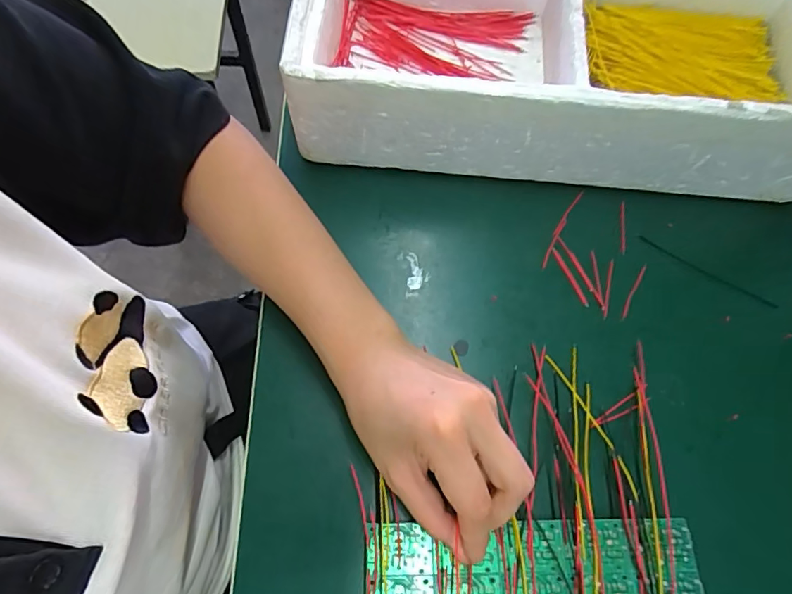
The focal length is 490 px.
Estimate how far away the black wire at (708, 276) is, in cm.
33.9
